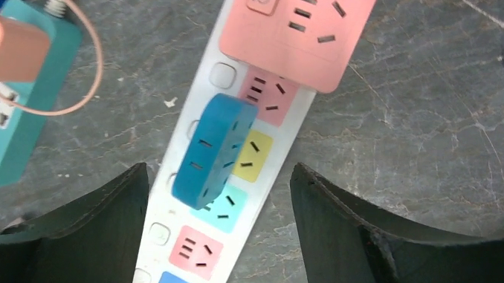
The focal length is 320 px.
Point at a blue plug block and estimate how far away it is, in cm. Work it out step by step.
Pixel: (214, 151)
Edge pixels: (188, 205), (236, 97)
Size in pixels = sqrt((236 - 188)^2 + (205 - 97)^2) = 118 px
Actual size: about 6.2 cm
Depth = focal length * actual size / size in pixels = 320 * 6.2 / 118 = 16.8 cm
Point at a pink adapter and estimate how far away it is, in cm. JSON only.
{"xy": [303, 17], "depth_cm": 14.4}
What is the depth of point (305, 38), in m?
0.14
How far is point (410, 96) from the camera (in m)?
0.22
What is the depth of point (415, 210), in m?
0.23
